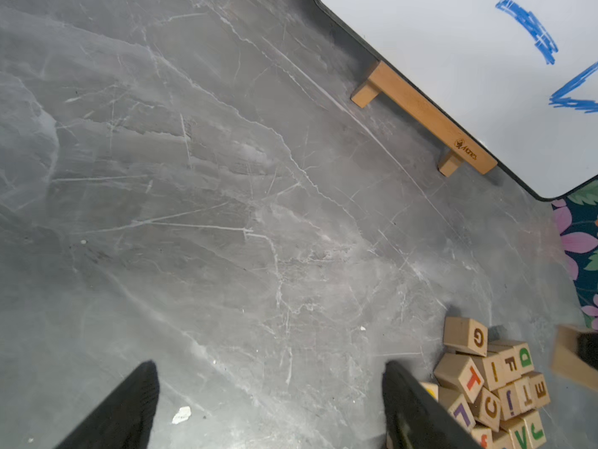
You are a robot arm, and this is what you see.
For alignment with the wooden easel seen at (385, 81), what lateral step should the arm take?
12.3 cm right
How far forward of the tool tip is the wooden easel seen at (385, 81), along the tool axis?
28.0 cm
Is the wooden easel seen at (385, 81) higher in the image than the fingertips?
yes
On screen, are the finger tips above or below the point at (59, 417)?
above
